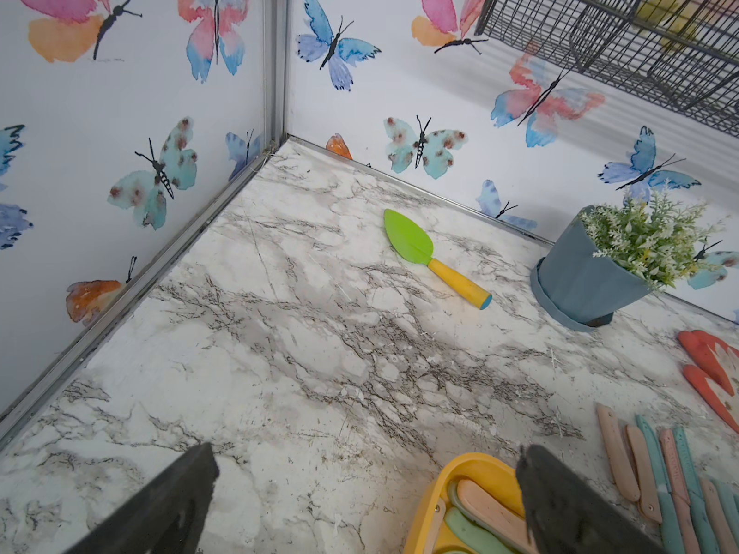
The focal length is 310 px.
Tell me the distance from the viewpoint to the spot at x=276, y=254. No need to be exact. 42 centimetres
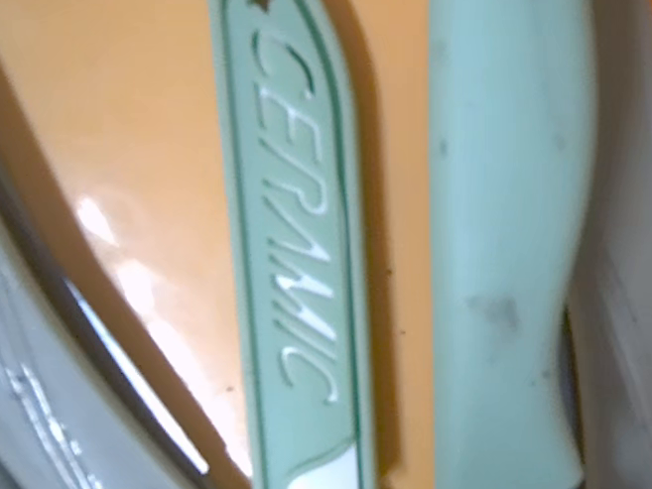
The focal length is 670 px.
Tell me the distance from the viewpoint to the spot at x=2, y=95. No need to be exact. 11 centimetres
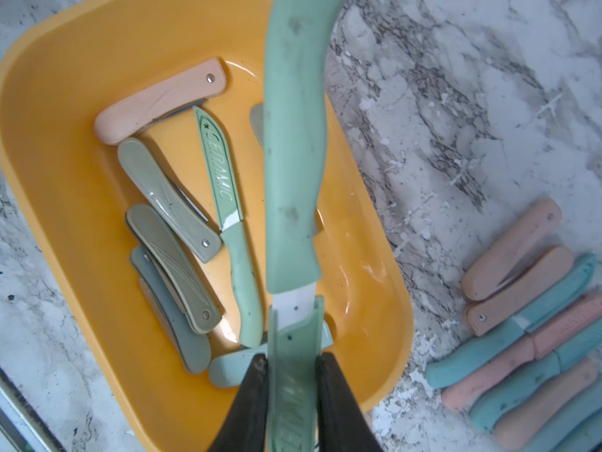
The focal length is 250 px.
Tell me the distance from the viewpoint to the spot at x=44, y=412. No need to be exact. 18 centimetres
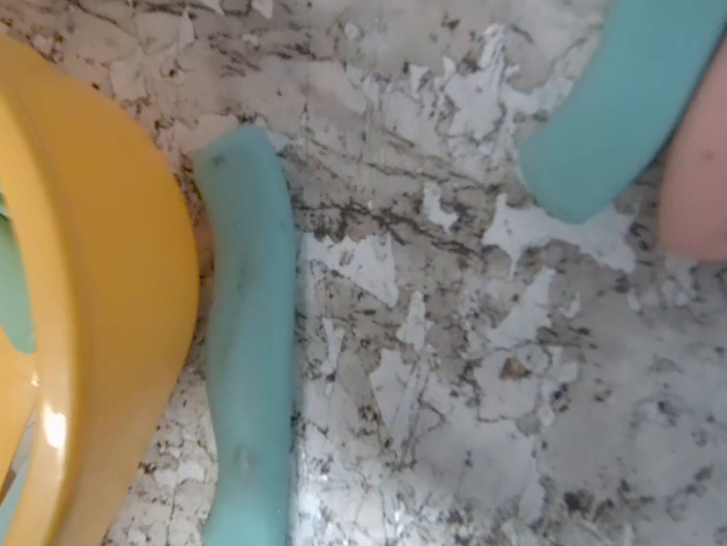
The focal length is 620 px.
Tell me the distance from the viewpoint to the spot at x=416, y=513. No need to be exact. 13 centimetres
